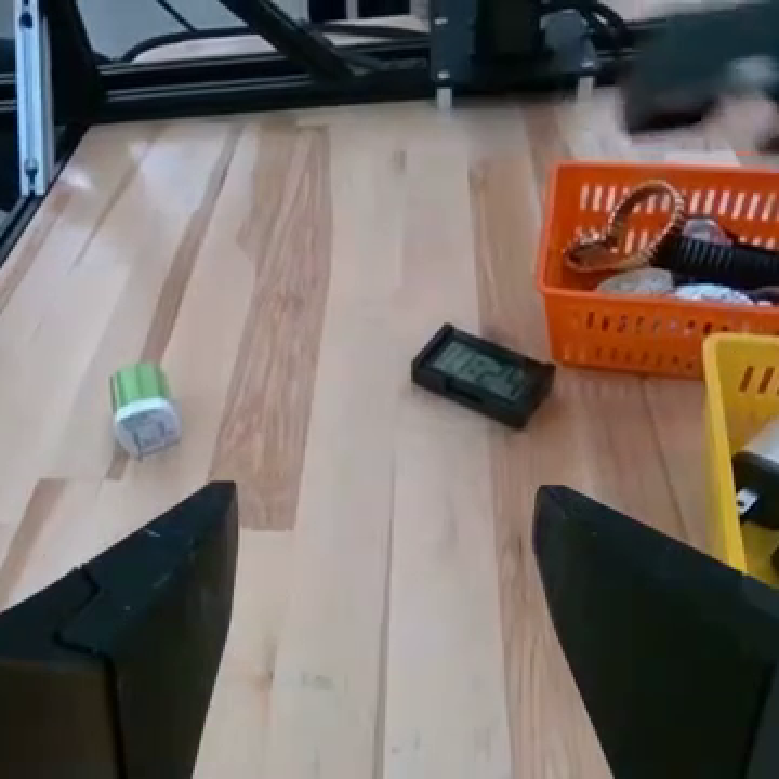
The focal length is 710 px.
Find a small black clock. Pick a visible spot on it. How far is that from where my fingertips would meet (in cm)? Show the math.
Where the fingertips would meet: pixel (390, 512), depth: about 10.9 cm
Small black clock: pixel (466, 368), depth: about 35.0 cm
Forward = object depth - fingertip depth = 35.0 - 10.9 = 24.1 cm
Right of the fingertips: about 6.1 cm
Down from the fingertips: about -3.0 cm
Straight-line distance = sqrt(forward^2 + right^2 + down^2) = sqrt(24.1^2 + 6.1^2 + (-3.0)^2) = 25.0 cm
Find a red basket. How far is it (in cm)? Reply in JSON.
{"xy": [635, 334], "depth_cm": 32.2}
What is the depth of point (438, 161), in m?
0.507
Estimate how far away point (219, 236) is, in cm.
47.7
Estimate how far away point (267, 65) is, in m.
0.609
